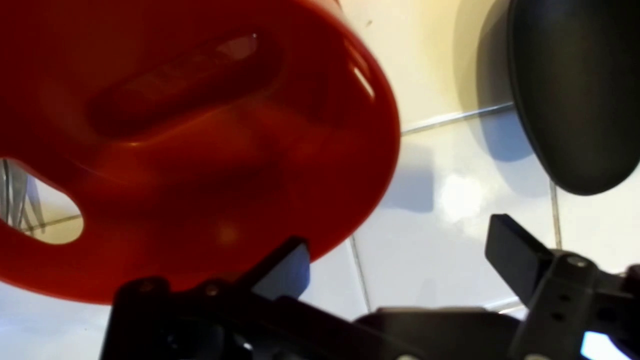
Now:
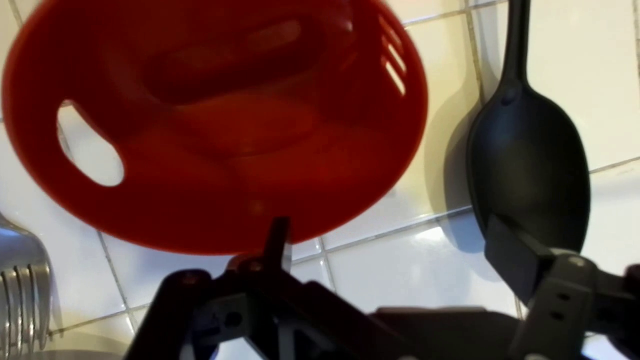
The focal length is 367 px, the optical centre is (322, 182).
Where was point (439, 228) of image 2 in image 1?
[468, 131]
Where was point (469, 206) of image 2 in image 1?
[510, 103]
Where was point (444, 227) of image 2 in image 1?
[475, 128]
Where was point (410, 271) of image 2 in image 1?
[431, 181]
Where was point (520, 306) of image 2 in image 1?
[559, 229]
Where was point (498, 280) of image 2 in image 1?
[535, 197]
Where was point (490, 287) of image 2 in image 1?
[525, 205]
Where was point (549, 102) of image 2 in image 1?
out of view
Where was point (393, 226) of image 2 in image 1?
[413, 127]
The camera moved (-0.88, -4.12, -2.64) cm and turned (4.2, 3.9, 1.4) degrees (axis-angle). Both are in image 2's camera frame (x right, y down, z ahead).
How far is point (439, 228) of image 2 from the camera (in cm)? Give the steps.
Same point in image 1: (468, 131)
Lens distortion: small
Without the rotation = (468, 131) rotated by (-4.2, -3.9, -1.4) degrees = (438, 156)
Shift in y = 156 - 228 = -72 px
Pixels from centre = 156 - 182 = -26 px
Depth = (focal length * move down - pixels from centre * move ahead) / shift = (367 * (-4.12) - (-26) * (-2.64)) / (-72) = (-1512.04 - 68.64) / (-72) = -1580.68 / (-72) = 22.0 cm
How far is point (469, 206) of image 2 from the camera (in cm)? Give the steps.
Same point in image 1: (510, 103)
Lens distortion: small
Without the rotation = (510, 103) rotated by (-4.2, -3.9, -1.4) degrees = (476, 129)
Shift in y = 129 - 206 = -77 px
Pixels from centre = 129 - 182 = -53 px
Depth = (focal length * move down - pixels from centre * move ahead) / shift = (367 * (-4.12) - (-53) * (-2.64)) / (-77) = (-1512.04 - 139.92) / (-77) = -1651.96 / (-77) = 21.5 cm
